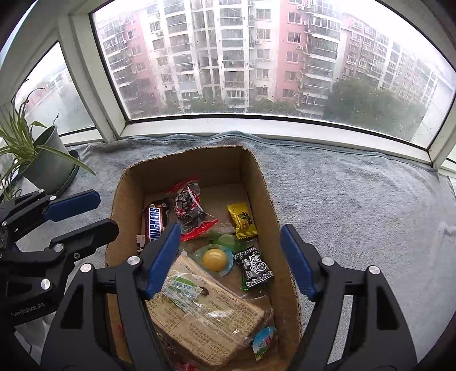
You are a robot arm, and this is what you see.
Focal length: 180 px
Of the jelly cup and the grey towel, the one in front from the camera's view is the jelly cup.
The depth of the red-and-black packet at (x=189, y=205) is 7.8 inches.
